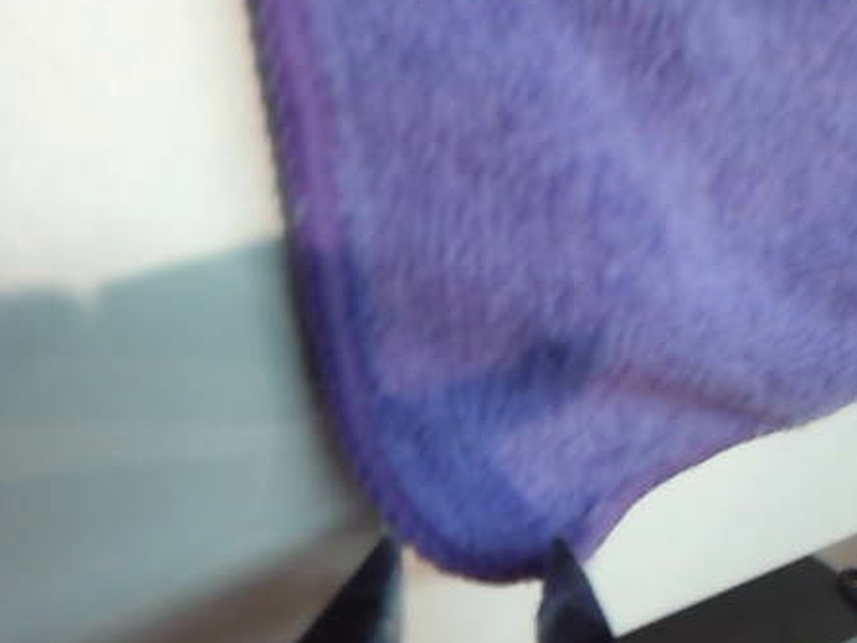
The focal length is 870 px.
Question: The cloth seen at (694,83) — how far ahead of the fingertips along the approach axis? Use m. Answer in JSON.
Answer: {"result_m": 0.054}

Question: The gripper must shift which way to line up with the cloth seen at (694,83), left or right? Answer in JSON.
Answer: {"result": "right"}

